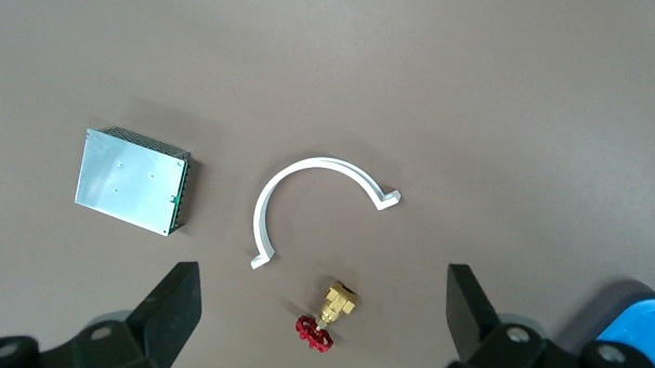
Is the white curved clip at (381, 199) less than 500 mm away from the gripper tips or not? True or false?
true

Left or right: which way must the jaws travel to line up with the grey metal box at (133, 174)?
left

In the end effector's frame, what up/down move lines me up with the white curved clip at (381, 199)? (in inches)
down 1.9

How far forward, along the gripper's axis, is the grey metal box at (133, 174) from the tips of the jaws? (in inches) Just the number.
13.2

